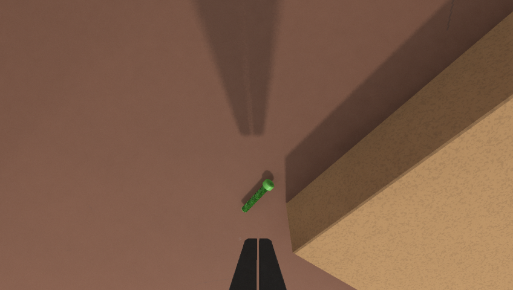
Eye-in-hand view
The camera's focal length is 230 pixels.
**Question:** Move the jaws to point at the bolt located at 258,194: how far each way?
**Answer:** Right: 0.0 cm and up: 0.2 cm.

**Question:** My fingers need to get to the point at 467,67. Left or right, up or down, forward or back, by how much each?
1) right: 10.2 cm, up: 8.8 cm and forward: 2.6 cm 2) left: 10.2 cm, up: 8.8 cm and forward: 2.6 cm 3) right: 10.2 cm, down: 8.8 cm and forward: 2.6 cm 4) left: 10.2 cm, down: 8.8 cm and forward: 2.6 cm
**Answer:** 1

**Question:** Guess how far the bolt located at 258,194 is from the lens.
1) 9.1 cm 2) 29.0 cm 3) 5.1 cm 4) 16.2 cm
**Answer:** 4

